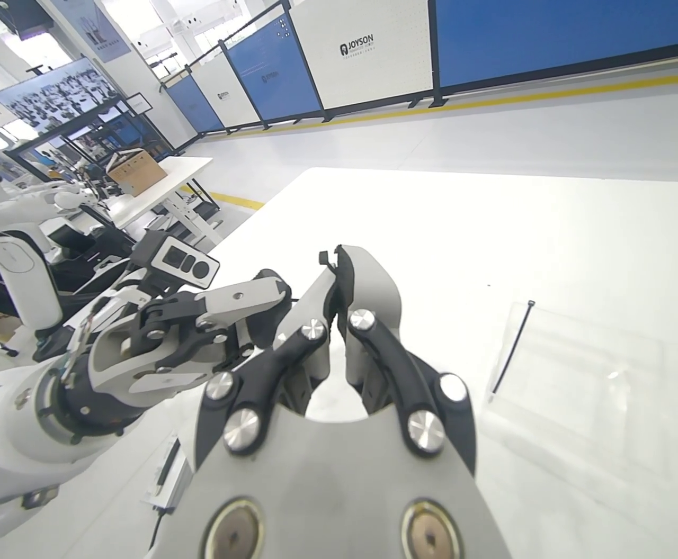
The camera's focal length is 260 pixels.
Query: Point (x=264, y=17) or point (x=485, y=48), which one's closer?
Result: Point (x=485, y=48).
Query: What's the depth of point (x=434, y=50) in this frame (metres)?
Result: Around 1.89 meters.
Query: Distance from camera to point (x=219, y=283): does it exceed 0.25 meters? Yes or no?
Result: Yes.
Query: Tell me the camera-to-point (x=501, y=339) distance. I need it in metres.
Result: Around 0.24 meters.
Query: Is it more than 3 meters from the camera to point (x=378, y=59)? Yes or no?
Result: No.
